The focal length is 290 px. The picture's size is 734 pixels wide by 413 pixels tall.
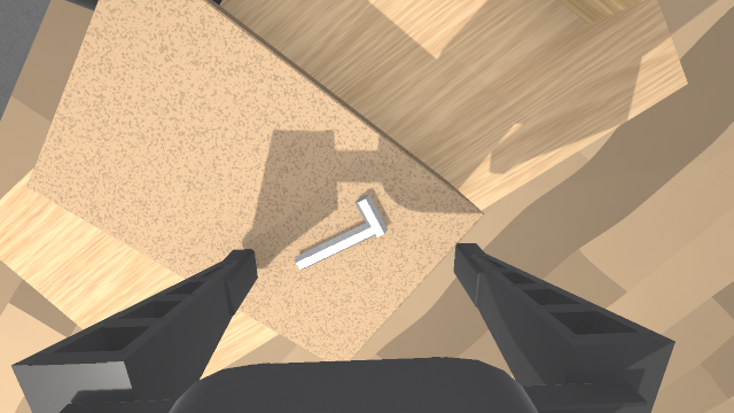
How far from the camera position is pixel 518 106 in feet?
0.62

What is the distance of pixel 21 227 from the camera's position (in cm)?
22.0

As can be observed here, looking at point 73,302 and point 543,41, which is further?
point 73,302

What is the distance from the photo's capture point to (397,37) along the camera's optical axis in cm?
17.7

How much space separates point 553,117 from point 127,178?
24.0cm

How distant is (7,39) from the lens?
86.8 cm

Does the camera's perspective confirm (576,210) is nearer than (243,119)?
No

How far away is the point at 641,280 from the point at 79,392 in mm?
320

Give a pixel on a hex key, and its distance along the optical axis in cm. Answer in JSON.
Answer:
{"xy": [349, 236], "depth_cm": 13.1}

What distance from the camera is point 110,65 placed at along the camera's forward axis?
4.62 inches

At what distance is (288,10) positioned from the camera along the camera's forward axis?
0.571 ft

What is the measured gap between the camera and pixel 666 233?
21.3cm

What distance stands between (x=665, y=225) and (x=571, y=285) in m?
0.08

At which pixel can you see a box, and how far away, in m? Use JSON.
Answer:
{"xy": [242, 170], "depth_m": 0.129}

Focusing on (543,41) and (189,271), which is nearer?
(189,271)

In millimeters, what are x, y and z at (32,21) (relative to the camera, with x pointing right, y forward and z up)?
(-978, 853, 542)

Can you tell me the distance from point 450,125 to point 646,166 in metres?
0.14

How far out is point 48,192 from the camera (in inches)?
5.27

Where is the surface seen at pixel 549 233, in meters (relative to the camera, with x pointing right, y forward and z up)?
(0.135, 0.215, -0.020)
